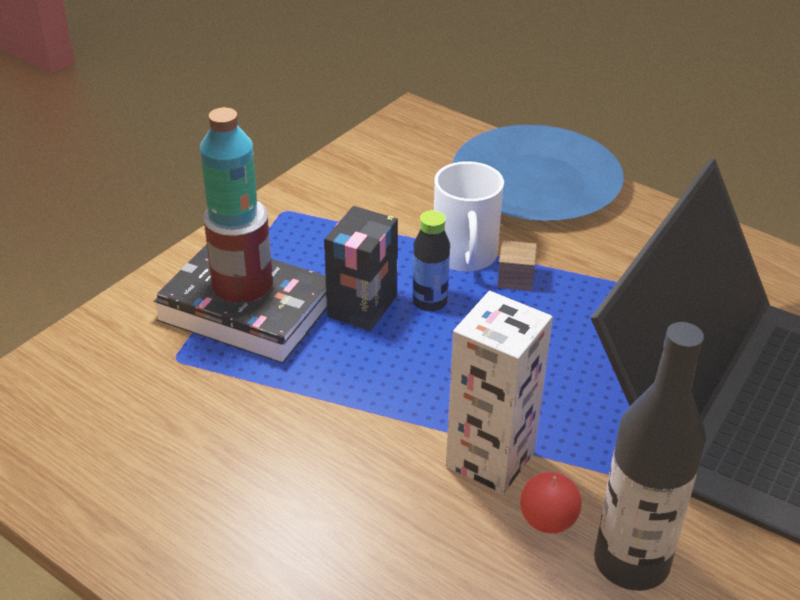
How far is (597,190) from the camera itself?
1.594 m

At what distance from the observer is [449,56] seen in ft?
10.990

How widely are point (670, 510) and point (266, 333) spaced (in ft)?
1.704

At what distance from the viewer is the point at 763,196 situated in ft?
9.220

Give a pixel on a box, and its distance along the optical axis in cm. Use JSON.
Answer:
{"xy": [496, 390], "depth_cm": 109.5}

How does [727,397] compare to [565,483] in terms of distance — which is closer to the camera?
[565,483]

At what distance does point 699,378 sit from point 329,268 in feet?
1.459

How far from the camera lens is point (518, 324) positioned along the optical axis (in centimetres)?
108.9

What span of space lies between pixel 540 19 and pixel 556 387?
2.460 m

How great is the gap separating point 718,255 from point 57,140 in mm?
2128

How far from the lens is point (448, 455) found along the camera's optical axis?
1.194 meters

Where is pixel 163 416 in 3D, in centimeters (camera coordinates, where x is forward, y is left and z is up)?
(126.2, 26.6, -13.1)

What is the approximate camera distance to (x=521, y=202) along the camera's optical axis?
5.183 ft

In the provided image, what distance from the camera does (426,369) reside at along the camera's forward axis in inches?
52.12

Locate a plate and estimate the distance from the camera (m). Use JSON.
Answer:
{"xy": [546, 170], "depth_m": 1.642}

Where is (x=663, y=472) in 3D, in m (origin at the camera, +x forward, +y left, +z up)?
(0.980, -0.230, -0.150)

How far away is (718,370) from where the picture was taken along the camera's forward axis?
4.216 ft

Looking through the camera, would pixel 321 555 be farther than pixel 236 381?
No

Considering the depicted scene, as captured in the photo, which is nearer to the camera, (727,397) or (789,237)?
(727,397)
